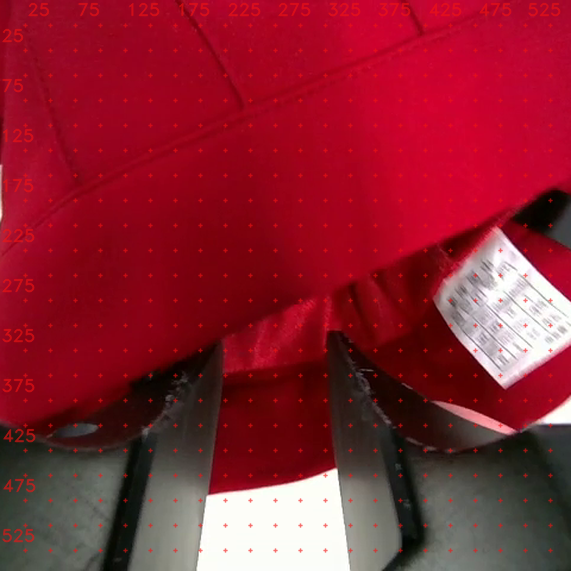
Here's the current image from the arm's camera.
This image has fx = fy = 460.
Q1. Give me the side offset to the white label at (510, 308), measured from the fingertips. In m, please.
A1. right: 0.060 m

